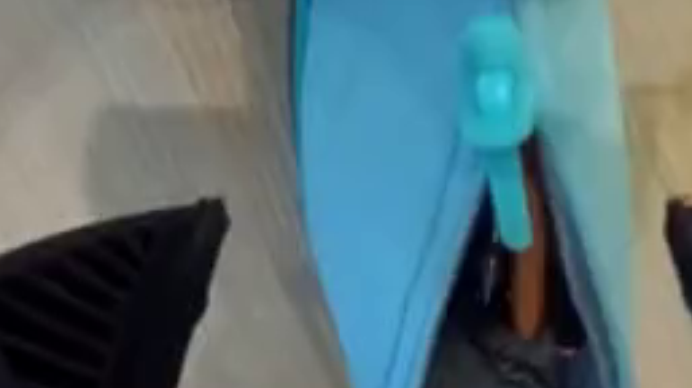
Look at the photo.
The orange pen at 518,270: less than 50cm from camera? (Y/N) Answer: Y
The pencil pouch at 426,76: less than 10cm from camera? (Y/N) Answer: N
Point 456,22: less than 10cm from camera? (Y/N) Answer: N
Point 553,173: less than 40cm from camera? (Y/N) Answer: Y
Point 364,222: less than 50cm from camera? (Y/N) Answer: Y
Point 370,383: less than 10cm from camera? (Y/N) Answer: N
